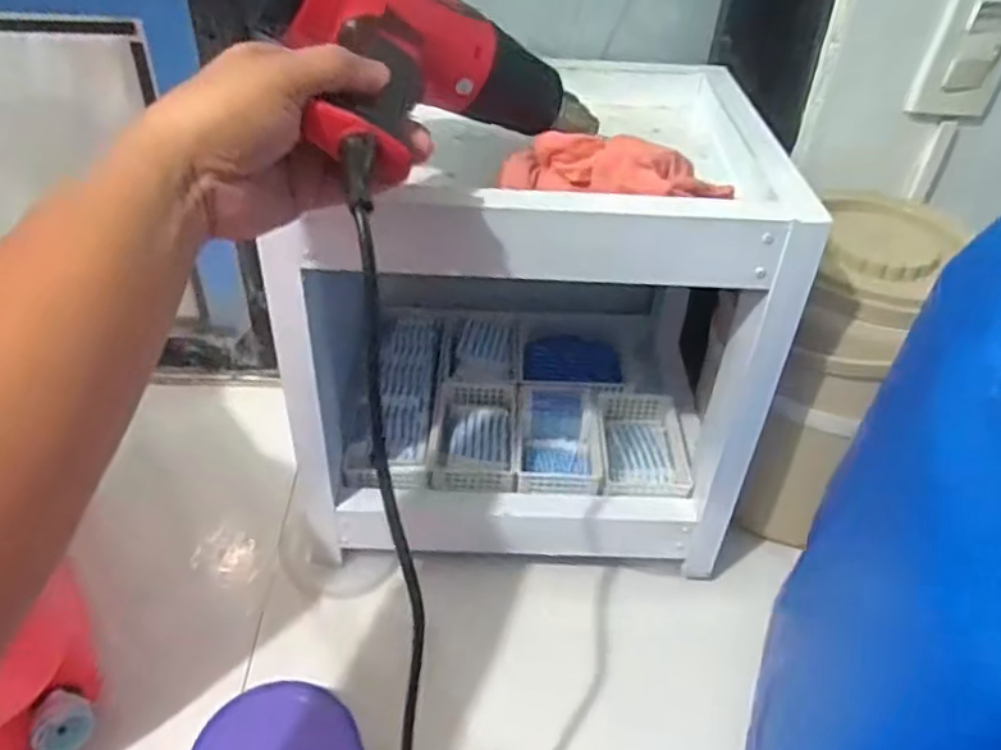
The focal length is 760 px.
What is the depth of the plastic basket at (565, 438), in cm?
70.8
